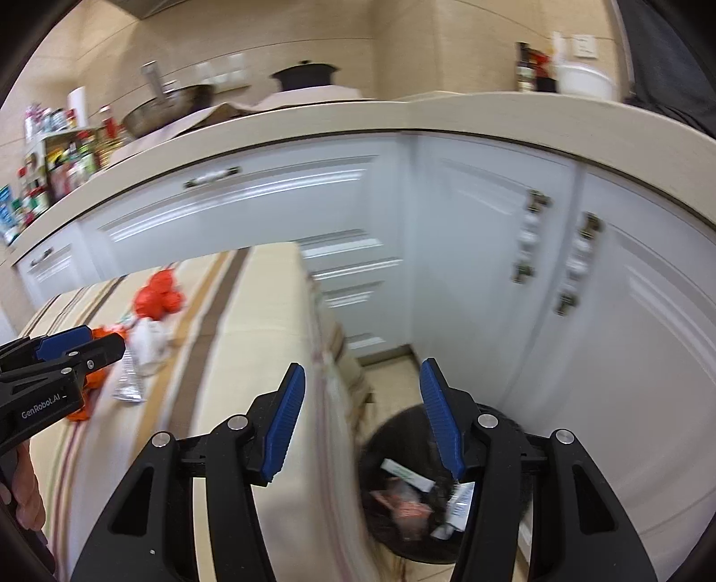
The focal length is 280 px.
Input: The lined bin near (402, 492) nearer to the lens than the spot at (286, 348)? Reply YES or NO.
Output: NO
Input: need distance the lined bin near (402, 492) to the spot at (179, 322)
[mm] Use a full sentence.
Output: The segment joining the lined bin near (402, 492) and the spot at (179, 322) has a length of 406 millimeters.
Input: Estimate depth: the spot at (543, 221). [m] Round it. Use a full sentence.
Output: The range from the camera to the spot at (543, 221) is 0.26 meters.
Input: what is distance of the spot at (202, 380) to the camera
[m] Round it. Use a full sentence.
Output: The range from the camera to the spot at (202, 380) is 0.19 meters.
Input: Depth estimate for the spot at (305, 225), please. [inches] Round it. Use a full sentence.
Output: Seen from the camera, the spot at (305, 225) lies at a depth of 22 inches.
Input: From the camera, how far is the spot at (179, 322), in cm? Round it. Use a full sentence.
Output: Measured from the camera, the spot at (179, 322) is 26 centimeters away.
